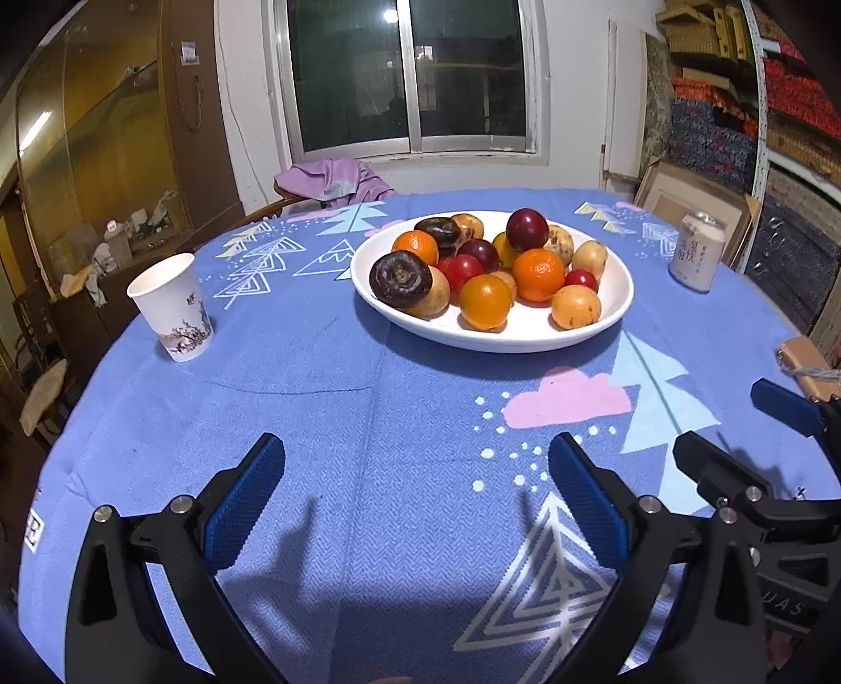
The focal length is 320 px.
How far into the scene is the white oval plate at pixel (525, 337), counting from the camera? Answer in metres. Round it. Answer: 0.18 m
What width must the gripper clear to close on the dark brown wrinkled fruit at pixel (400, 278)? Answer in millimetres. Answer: 42 mm
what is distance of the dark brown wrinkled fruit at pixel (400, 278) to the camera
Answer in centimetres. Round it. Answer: 21 cm
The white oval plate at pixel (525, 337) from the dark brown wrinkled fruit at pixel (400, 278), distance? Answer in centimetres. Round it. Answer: 9 cm
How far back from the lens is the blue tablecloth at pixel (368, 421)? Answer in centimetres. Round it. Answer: 19 cm
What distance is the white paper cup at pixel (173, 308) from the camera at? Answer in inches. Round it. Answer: 8 in
